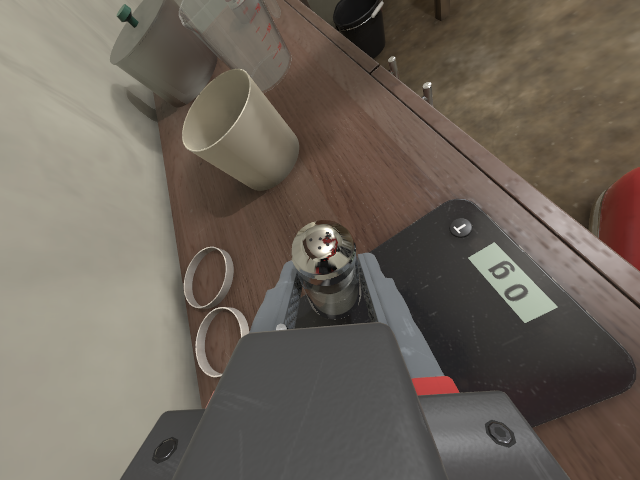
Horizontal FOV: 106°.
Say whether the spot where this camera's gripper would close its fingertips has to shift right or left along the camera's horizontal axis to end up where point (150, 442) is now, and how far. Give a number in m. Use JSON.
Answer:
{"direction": "left", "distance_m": 0.044}

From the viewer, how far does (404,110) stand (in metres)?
0.302

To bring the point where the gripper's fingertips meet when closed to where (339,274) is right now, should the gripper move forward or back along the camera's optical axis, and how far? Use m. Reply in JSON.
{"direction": "back", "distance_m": 0.052}

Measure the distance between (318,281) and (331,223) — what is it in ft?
0.098

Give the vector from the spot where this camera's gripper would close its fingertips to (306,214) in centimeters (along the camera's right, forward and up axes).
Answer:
(-2.5, 16.0, 5.4)

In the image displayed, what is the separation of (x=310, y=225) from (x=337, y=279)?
0.100 ft

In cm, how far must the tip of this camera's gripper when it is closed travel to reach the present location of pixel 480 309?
13.0

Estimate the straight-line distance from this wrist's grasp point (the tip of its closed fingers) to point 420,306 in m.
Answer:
0.103

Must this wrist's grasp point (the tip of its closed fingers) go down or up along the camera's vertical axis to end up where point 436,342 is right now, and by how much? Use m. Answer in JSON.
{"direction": "down", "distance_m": 0.066}

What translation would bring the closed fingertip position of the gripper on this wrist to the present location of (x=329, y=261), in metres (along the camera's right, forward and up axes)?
(-0.002, -0.055, 0.009)

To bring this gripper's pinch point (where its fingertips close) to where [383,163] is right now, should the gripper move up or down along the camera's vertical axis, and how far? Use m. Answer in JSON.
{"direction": "up", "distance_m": 0.112}

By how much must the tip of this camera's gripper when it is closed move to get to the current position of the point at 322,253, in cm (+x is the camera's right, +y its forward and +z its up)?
(-0.6, -5.5, 1.3)

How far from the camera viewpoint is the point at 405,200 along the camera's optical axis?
0.880ft

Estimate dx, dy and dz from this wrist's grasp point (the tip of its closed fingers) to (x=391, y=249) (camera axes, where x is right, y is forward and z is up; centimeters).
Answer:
(6.5, 7.4, 1.0)

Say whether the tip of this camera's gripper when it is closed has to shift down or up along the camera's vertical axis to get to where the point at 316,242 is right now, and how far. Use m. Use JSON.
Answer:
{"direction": "up", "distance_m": 0.018}

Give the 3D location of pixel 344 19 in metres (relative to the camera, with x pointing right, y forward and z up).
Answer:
(0.149, 1.470, 1.341)

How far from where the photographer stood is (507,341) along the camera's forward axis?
0.594 ft

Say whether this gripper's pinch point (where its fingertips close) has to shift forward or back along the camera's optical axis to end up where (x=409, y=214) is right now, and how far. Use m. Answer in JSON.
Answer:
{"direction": "forward", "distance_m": 0.094}

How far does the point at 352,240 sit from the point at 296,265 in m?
0.030

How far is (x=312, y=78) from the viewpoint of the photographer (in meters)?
0.404
